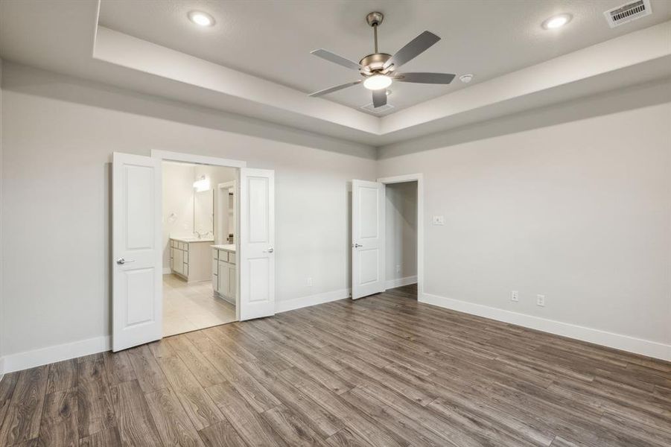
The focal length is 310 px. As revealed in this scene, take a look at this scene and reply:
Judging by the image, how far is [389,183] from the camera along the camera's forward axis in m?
6.14

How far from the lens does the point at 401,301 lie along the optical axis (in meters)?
5.39

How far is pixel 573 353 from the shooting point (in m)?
3.29

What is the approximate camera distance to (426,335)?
380 cm

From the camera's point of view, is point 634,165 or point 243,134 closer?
point 634,165

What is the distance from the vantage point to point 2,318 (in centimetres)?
285

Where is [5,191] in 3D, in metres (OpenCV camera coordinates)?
(-3.05, -0.29, 2.89)

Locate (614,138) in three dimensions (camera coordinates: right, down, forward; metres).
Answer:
(3.10, -0.94, 3.48)

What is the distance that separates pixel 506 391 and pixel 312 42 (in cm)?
362

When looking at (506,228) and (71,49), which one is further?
(506,228)

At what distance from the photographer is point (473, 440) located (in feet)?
6.51

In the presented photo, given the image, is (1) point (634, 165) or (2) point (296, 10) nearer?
(2) point (296, 10)

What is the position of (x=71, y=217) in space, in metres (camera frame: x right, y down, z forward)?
(-2.69, -0.06, 3.19)

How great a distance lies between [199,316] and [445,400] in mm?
3474

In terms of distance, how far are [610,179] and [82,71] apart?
5.68 meters

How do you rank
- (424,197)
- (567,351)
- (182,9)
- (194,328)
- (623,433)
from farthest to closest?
(424,197) > (194,328) > (567,351) > (182,9) > (623,433)

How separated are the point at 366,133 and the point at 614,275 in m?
3.75

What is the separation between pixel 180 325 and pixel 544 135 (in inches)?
209

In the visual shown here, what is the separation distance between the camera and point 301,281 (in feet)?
16.5

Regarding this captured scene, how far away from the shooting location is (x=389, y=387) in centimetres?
261

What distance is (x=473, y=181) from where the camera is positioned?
473 centimetres

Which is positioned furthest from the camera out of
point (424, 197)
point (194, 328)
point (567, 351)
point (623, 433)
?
point (424, 197)

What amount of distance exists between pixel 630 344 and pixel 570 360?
832mm
